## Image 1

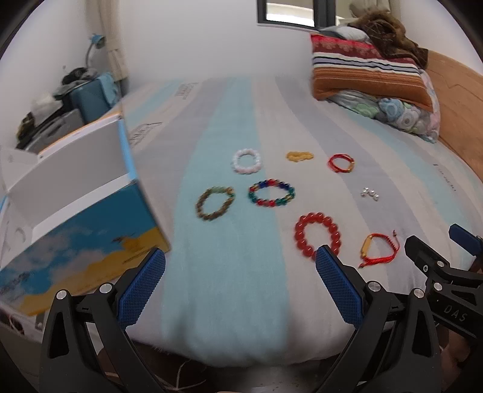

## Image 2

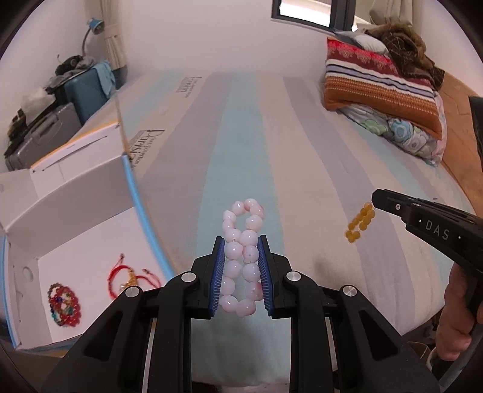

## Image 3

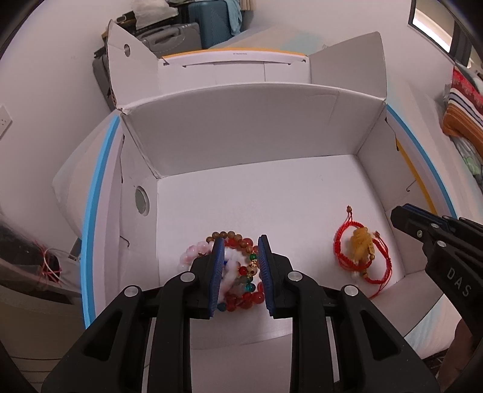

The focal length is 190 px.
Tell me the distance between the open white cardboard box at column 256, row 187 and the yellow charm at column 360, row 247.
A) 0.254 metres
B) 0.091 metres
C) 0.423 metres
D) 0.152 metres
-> D
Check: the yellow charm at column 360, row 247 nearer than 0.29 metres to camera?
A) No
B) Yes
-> B
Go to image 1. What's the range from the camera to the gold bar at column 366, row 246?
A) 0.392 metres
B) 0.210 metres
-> B
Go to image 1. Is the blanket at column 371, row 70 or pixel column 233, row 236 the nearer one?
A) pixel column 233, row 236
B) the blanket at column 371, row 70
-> A
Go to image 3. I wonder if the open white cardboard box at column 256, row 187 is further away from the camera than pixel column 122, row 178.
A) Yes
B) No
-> A
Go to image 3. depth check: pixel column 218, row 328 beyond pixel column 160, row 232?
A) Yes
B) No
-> B
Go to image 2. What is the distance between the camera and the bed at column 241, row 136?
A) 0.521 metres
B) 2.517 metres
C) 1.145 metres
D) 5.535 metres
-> A
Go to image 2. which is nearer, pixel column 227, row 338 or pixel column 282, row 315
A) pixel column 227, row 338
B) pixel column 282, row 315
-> B
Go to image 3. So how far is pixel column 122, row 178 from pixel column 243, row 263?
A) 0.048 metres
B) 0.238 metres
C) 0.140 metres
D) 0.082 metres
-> C
